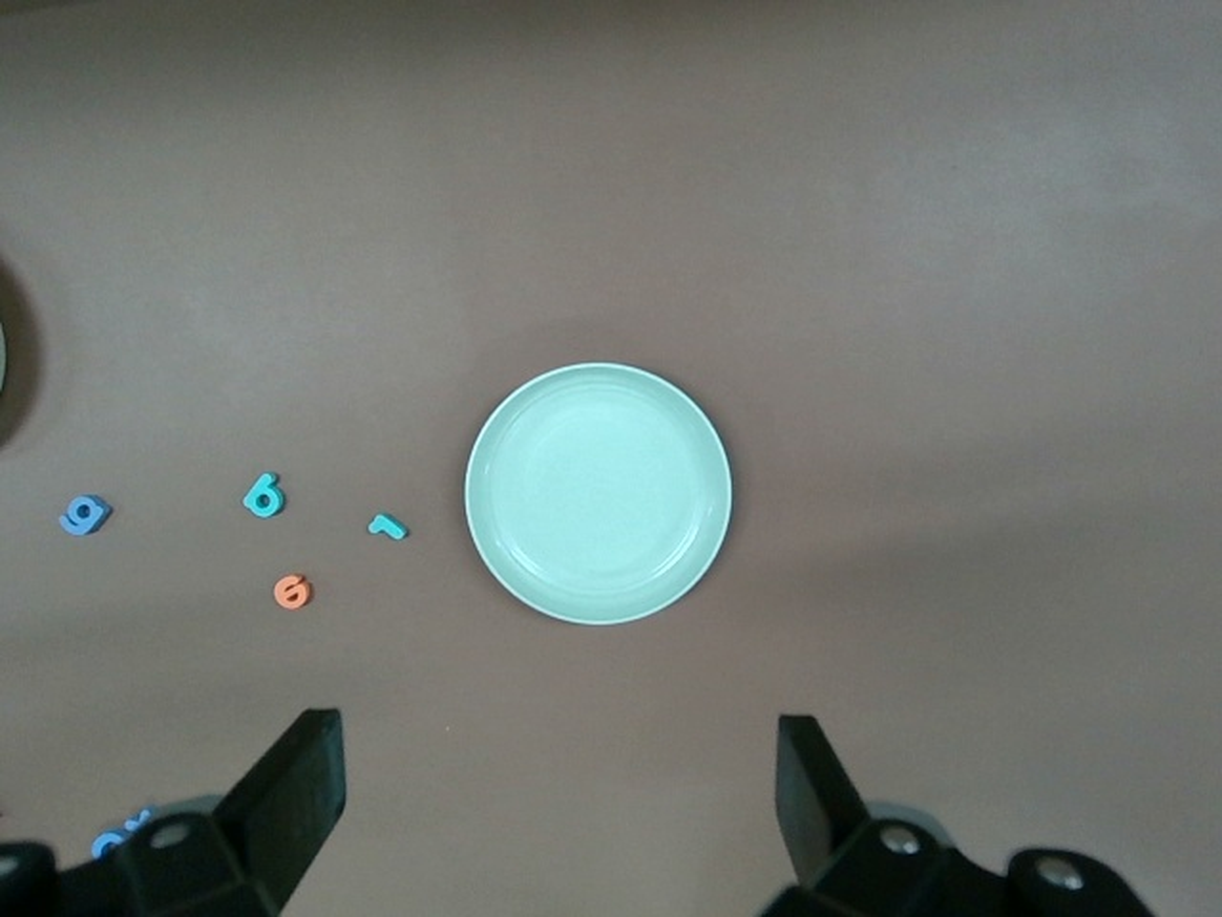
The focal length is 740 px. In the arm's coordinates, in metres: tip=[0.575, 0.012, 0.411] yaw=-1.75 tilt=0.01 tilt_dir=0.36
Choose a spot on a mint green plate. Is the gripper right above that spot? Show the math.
Mint green plate: pixel (600, 469)
Going straight down, the gripper lands at: (599, 482)
Error right in the image: about 0.000 m
Error up in the image: about 0.010 m
Image right, in the arm's axes = (cos(yaw), sin(yaw)) = (cos(-1.75), sin(-1.75)) = (-0.178, -0.984)
Image up, in the arm's axes = (-sin(yaw), cos(yaw)) = (0.984, -0.178)
Move = error right * image right + error up * image up = 0.000 * (-0.178, -0.984) + 0.010 * (0.984, -0.178) = (0.010, -0.002) m
Goal = tip + move = (0.575, 0.012) + (0.010, -0.002) = (0.585, 0.010) m
Length of the move = sqrt(0.010^2 + (-0.002)^2) = 0.010 m
Lined up (within 0.02 m)? 0.010 < 0.02, so yes
